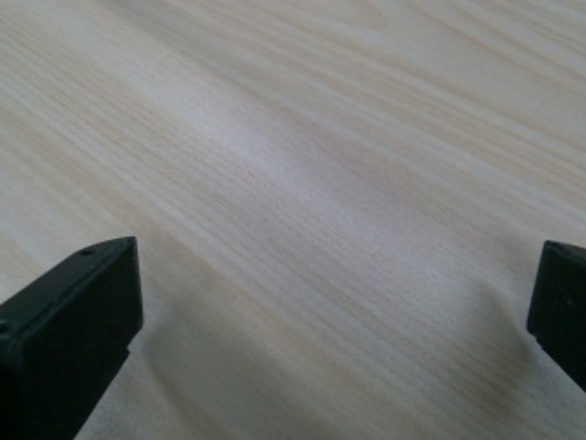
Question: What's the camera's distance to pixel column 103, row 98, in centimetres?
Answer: 12.9 centimetres.

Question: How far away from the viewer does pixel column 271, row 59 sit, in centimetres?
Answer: 13.5 centimetres.

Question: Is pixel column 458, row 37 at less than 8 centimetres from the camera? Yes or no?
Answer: No.

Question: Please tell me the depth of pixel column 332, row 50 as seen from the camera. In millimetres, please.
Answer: 136 millimetres.

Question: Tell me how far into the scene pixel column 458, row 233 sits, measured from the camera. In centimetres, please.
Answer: 11.0 centimetres.

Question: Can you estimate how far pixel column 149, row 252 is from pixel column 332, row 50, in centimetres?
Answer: 9.0 centimetres.

